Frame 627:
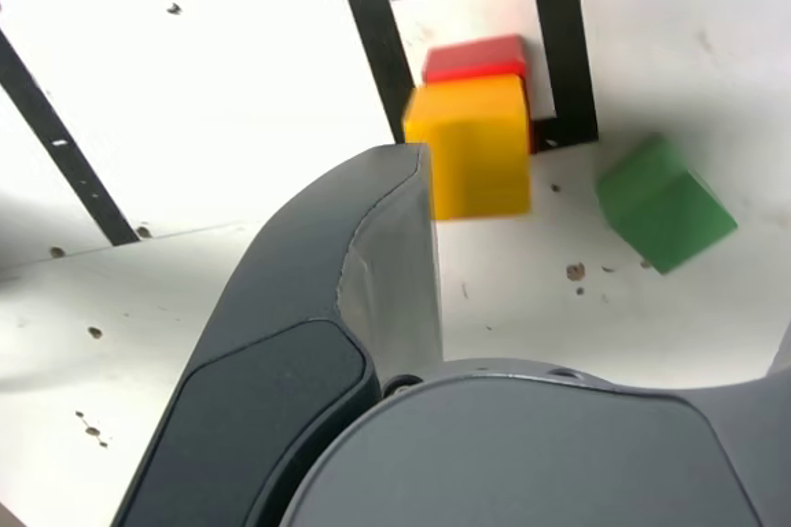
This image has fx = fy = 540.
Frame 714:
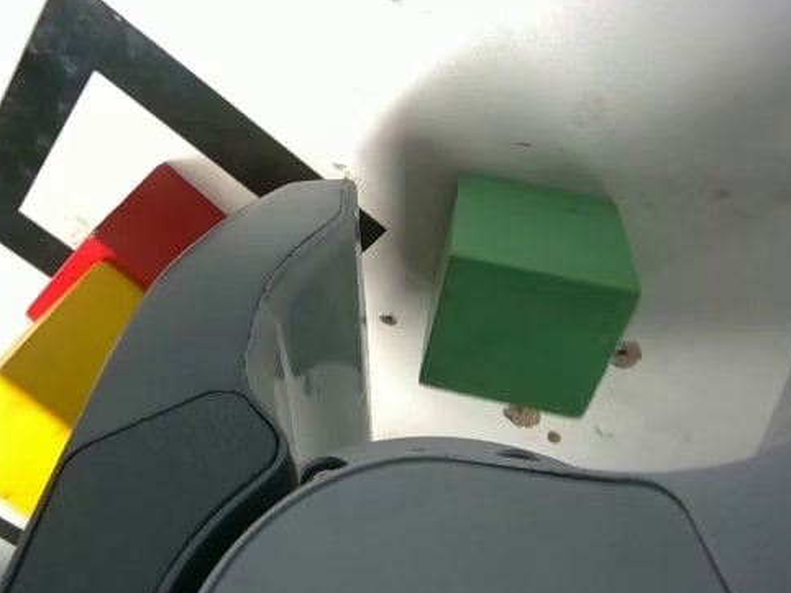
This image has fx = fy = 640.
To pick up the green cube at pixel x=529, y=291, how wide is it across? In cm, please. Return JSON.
{"result_cm": 4.1}
